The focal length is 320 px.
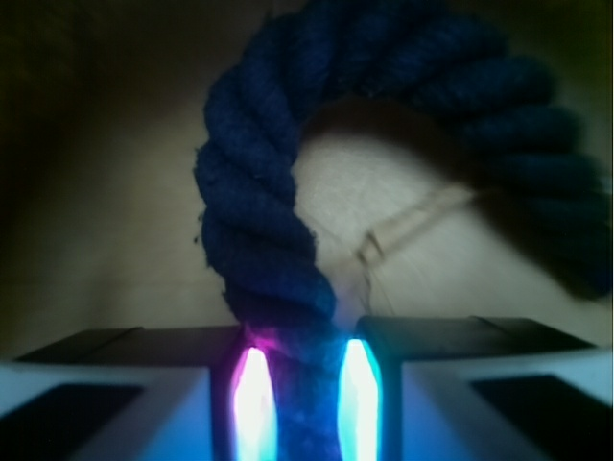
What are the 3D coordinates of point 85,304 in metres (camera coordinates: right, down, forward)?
(-0.051, 0.017, 0.075)

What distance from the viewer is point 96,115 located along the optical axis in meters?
0.077

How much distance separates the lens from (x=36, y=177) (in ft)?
0.253

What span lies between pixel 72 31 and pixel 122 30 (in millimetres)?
12

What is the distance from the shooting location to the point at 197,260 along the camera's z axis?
7.4 centimetres

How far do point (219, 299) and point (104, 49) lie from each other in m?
0.069

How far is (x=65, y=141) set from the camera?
0.254ft

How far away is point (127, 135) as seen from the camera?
7.6 cm

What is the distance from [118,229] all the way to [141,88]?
3.5 cm

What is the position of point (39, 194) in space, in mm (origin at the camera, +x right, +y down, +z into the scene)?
(-65, -11, 77)

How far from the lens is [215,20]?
76 mm

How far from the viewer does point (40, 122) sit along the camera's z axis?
7.5 centimetres

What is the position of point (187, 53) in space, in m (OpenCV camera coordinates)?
(-0.026, -0.045, 0.076)

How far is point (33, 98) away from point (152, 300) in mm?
58

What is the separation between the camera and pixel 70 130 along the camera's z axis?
0.254 ft

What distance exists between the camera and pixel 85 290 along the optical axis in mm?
75

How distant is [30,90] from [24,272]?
46 millimetres
